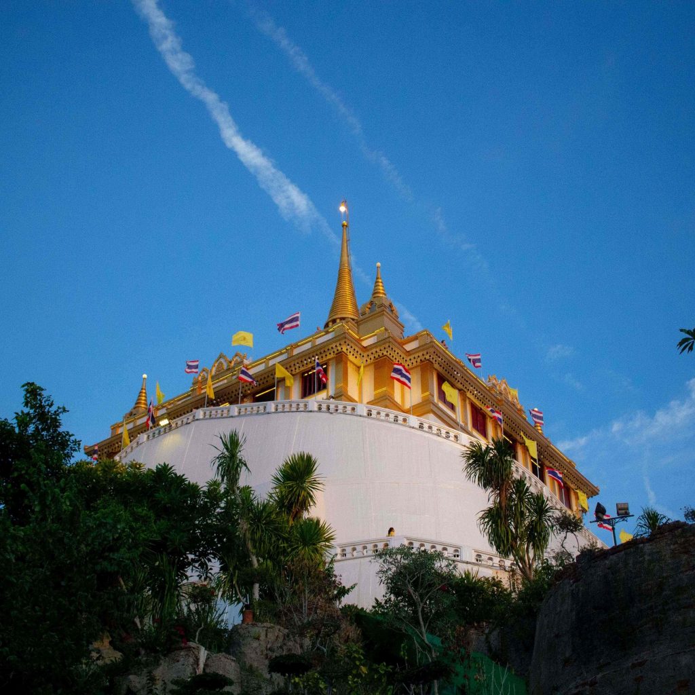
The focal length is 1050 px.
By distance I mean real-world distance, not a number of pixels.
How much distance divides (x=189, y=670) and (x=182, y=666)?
0.66 ft

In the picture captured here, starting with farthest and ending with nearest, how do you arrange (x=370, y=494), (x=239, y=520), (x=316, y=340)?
(x=316, y=340), (x=370, y=494), (x=239, y=520)

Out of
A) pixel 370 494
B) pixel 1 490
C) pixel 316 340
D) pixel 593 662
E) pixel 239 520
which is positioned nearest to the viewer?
pixel 593 662

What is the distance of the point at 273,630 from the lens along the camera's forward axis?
25328mm

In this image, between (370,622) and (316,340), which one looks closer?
(370,622)

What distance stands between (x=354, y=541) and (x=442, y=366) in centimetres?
2077

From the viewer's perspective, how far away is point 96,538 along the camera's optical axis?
2288 cm

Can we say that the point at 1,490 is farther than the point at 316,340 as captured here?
No

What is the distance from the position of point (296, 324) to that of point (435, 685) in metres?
32.6

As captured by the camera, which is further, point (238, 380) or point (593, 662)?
point (238, 380)

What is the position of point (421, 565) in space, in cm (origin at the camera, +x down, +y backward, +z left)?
(551, -2644, -186)

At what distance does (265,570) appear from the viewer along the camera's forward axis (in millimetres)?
29219

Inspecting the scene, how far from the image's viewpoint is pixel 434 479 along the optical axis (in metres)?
39.8

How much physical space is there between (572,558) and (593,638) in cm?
1092

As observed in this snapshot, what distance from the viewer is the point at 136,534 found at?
89.5 feet

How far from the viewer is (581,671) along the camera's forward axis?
2058 centimetres

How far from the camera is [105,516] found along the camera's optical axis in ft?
78.3

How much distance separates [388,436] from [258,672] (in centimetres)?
1782

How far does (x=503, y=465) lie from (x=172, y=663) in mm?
12377

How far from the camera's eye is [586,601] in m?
21.4

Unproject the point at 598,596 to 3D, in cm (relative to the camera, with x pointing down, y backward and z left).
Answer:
(504, -2123, -508)

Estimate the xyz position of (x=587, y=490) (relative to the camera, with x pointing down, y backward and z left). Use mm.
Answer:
(8958, -65688, -15044)

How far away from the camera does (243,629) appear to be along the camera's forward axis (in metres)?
25.2
